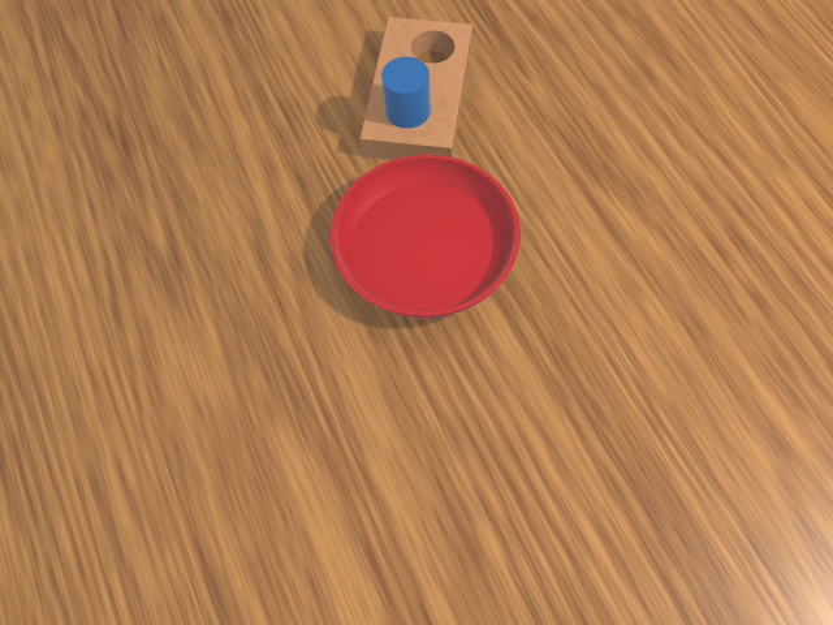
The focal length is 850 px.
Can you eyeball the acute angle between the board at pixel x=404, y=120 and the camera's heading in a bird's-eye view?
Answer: About 13 deg.
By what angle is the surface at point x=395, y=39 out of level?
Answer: About 0 deg.
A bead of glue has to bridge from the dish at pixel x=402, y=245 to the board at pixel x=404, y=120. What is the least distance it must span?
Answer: About 0.5 cm.
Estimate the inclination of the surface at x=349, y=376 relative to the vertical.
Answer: About 90 deg.
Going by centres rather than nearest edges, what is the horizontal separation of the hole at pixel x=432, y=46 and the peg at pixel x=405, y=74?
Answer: About 3.6 cm.
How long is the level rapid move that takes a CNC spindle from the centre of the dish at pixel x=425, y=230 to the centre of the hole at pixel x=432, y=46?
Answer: About 9.4 cm.
